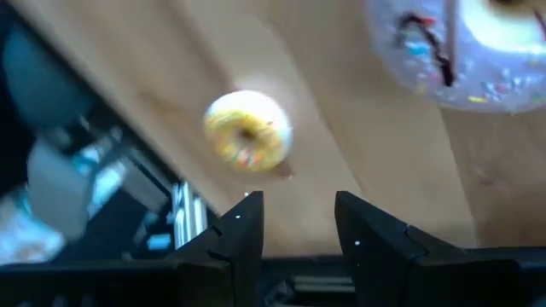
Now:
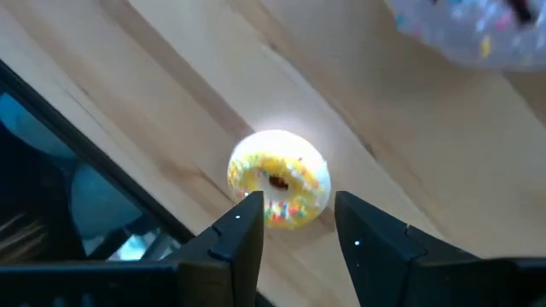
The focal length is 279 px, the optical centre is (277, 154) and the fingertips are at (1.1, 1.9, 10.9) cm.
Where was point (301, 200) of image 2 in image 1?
[264, 154]
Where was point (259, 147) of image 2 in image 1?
[238, 105]
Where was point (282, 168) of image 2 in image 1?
[254, 128]
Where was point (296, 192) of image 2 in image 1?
[262, 146]
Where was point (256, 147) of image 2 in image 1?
[235, 105]
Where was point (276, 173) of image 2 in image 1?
[248, 130]
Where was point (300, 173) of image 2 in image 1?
[268, 134]
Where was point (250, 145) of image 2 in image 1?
[230, 102]
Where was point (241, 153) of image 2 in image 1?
[220, 107]
